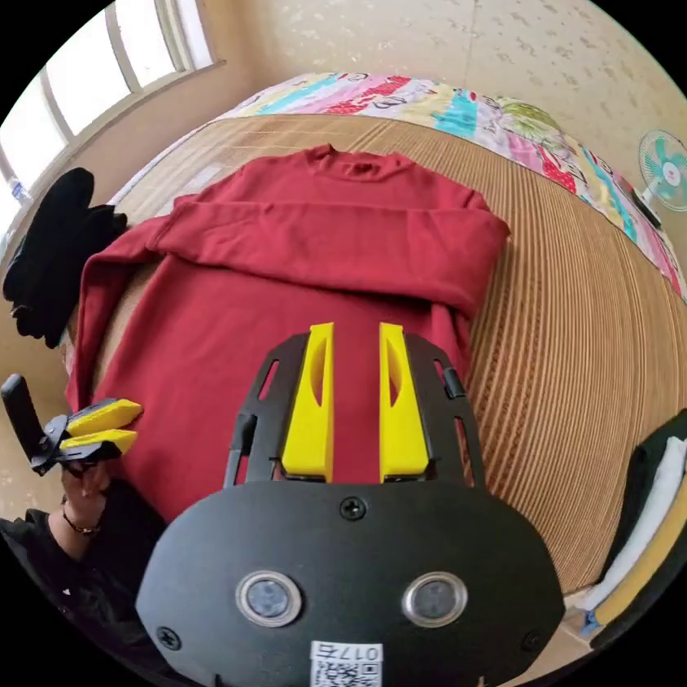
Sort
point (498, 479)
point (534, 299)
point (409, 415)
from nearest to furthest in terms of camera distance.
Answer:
point (409, 415), point (498, 479), point (534, 299)

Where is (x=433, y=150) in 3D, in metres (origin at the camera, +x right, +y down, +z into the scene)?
(0.186, -0.400, 0.347)

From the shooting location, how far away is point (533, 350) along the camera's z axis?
0.691ft

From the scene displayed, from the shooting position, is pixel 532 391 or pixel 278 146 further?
pixel 278 146

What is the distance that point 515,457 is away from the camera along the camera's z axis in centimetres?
17.6

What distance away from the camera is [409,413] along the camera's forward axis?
0.076 meters

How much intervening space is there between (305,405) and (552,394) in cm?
27.9

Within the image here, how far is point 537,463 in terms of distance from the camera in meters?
0.170

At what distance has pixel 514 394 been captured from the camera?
0.649ft

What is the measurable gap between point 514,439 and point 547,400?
6.4 centimetres

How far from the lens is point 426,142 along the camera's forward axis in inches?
14.17

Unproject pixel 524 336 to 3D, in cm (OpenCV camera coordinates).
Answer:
(21.3, -0.6, 21.7)

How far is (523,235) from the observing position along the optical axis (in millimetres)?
264

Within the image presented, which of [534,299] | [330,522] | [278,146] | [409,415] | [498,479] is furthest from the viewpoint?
[278,146]

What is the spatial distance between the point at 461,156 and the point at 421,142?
9.5 centimetres

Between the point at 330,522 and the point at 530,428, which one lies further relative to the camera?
the point at 530,428

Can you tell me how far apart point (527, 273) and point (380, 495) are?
34.0cm

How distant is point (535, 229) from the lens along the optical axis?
26.8 centimetres

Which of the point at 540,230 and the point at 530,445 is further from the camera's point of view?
the point at 540,230

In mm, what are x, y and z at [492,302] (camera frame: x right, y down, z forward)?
(177, -47, 233)

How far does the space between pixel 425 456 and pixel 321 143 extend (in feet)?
1.854

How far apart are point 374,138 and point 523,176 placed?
350 millimetres

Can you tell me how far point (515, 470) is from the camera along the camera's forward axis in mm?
172
